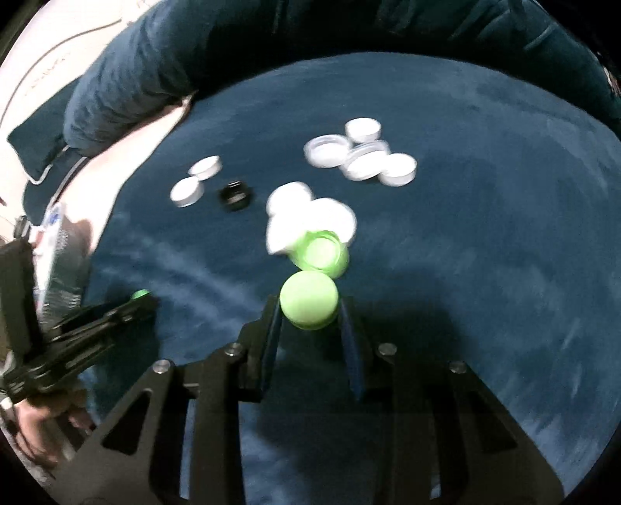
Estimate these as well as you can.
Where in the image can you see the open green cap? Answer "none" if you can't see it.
(320, 255)

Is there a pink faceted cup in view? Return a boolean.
false

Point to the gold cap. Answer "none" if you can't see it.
none

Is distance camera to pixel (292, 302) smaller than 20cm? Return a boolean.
true

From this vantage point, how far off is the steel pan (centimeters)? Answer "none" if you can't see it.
none

